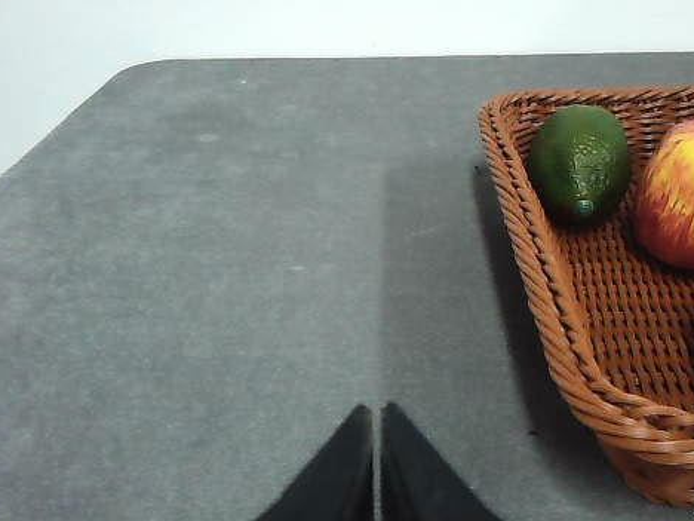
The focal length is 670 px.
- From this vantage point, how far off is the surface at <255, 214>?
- 42.9 cm or so.
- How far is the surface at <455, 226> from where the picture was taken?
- Somewhere near 40.6 cm.
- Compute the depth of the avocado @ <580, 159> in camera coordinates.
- I'd say 35.1 cm.
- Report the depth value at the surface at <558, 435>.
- It's 26.6 cm away.
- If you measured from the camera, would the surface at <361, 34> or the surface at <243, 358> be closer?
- The surface at <243, 358> is nearer.
